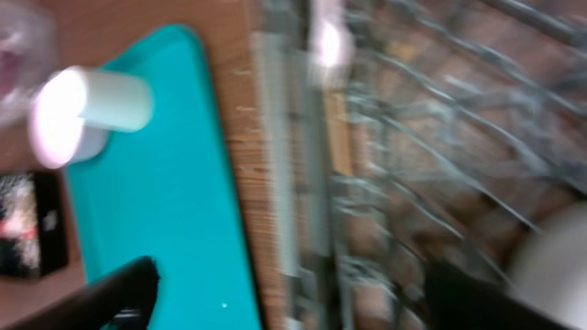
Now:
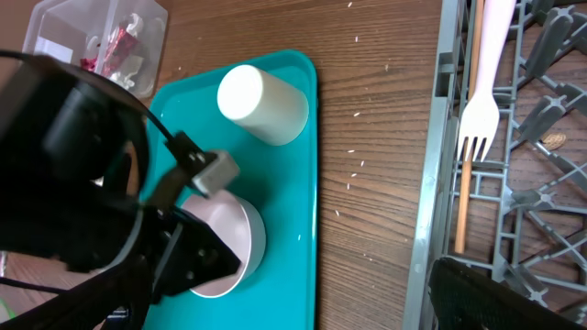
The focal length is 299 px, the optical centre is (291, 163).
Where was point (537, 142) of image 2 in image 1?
[387, 57]
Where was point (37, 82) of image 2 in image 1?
out of view
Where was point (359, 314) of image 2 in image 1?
hidden
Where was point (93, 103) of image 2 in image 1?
out of view
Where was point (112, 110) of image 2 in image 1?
moved
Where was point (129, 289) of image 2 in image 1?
on the gripper
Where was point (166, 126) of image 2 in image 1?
hidden
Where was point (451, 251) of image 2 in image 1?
[341, 176]
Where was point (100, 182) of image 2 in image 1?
out of view
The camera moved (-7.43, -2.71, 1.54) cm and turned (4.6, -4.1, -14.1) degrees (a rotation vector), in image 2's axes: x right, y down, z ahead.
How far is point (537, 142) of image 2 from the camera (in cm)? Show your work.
Match in image 1: (387, 57)
Lens distortion: small
With the camera's turn undone = (387, 57) rotated by (-4.6, 4.1, 14.1) degrees = (429, 110)
Shift in x = 429 - 537 = -108 px
Pixels from centre = 429 - 291 = 138 px
Depth = (focal length * move right - pixels from centre * move ahead) / shift = (299 * (-7.43) - 138 * 1.54) / (-108) = (-2221.57 - 212.52) / (-108) = -2434.09 / (-108) = 22.5 cm
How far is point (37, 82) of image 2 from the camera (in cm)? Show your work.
Match in image 1: out of view, so can't triangulate
Depth by eye ≈ 15.8 cm
